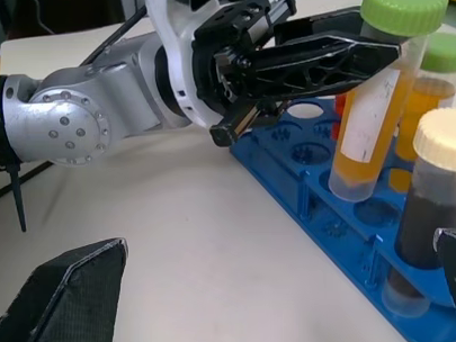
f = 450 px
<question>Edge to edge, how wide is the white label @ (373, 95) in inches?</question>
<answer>~0.7 inches</answer>
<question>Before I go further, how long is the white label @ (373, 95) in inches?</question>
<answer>~2.0 inches</answer>
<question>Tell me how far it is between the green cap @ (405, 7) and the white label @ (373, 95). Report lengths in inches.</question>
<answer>~1.7 inches</answer>
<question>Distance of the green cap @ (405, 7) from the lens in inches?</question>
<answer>~7.8 inches</answer>
